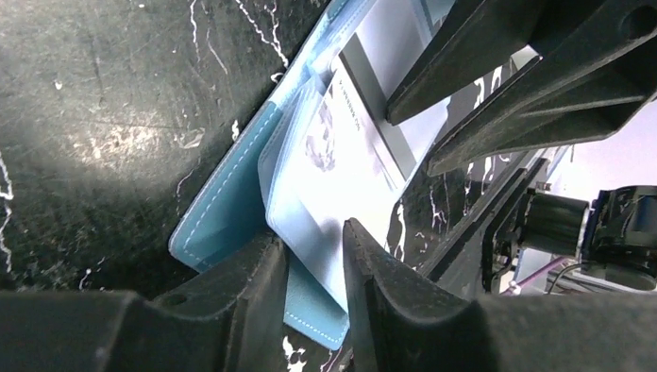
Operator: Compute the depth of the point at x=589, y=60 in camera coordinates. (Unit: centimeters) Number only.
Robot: 12.4
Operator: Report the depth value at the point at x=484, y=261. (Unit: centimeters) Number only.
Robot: 39.5
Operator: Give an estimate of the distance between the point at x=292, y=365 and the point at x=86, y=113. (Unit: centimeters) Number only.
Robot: 13.4
